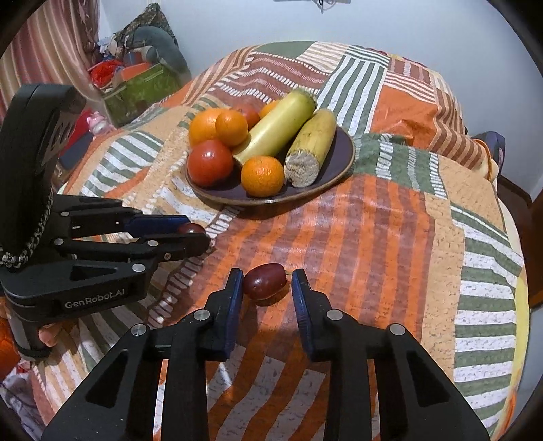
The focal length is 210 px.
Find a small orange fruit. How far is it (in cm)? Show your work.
Position in the image: (263, 173)
Endpoints: (240, 176), (284, 176)
Apparent size = 284 - 240 = 44 px
True size ≈ 3.7 cm
Depth = focal length · true size / apparent size = 210 · 3.7 / 44 = 17.7 cm
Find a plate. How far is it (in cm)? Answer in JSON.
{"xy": [229, 192], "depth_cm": 19.5}
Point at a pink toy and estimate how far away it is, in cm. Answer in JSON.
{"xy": [98, 126], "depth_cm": 61.4}
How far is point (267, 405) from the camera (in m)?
0.087
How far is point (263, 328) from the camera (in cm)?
11.7
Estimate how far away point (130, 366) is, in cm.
4.4
